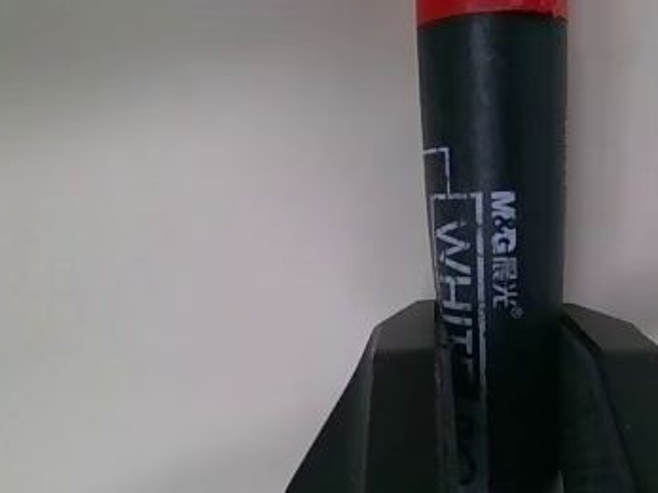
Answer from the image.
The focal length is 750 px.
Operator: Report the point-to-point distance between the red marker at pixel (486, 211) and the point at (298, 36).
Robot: about 3.4 centimeters
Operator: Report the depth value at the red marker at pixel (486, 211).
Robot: about 8.2 centimeters
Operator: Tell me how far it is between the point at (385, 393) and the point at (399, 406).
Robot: about 0.2 centimeters
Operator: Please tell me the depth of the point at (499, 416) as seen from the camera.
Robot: about 8.4 centimeters
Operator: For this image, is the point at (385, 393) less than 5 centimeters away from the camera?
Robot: no
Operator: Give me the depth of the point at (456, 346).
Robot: about 8.5 centimeters
